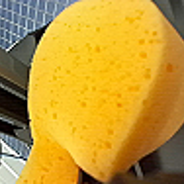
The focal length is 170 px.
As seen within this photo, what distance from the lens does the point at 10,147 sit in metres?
1.197

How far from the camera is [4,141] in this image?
48.13 inches

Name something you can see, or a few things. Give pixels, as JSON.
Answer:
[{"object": "orange sponge", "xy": [112, 89]}]

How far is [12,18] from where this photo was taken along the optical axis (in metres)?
0.834

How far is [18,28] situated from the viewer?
836 mm

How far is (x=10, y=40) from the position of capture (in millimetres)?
887

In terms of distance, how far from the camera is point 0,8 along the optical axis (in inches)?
33.76

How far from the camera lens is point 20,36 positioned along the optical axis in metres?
0.845

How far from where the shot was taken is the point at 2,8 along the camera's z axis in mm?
851
